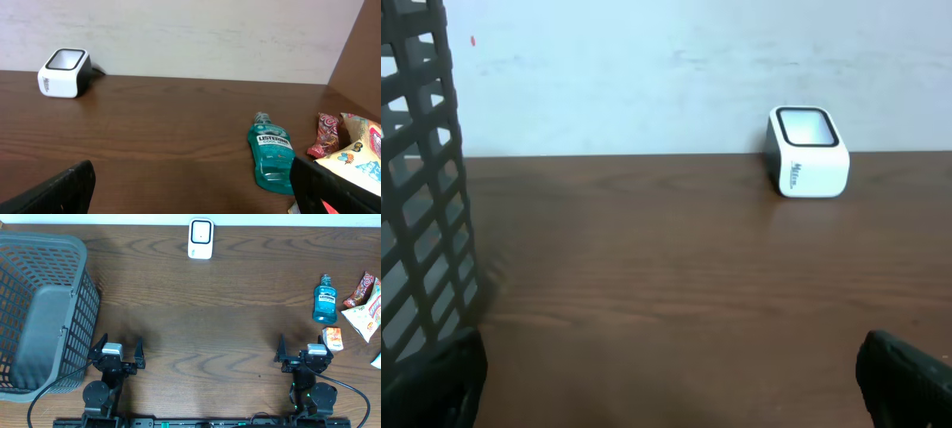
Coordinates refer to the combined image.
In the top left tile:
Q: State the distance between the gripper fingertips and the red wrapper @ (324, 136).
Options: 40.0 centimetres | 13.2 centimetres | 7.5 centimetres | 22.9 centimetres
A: 40.0 centimetres
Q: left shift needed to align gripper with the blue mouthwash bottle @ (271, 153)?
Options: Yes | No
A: No
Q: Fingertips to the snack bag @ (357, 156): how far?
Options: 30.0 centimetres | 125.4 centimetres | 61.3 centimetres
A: 30.0 centimetres
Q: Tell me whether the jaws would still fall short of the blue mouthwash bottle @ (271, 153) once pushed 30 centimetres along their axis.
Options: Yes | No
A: No
